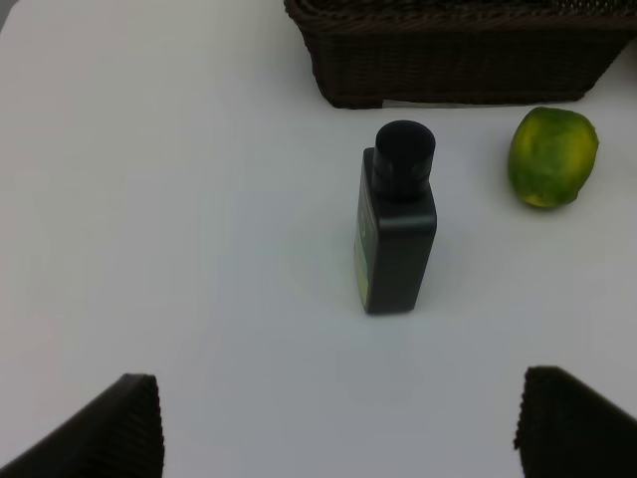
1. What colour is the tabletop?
White or pale grey
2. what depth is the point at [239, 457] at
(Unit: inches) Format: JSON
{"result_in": 14.0}
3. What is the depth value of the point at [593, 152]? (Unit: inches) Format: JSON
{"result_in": 17.4}
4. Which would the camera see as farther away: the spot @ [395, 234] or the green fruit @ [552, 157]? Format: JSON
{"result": "green fruit"}
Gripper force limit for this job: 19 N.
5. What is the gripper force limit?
The gripper force limit is 19 N.
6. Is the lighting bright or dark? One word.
Bright
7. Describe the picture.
A dark rectangular bottle stands on a pale surface near a green fruit and a dark woven basket, with black gripper tips at the lower corners.
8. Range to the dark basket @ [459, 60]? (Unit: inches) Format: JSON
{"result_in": 19.0}
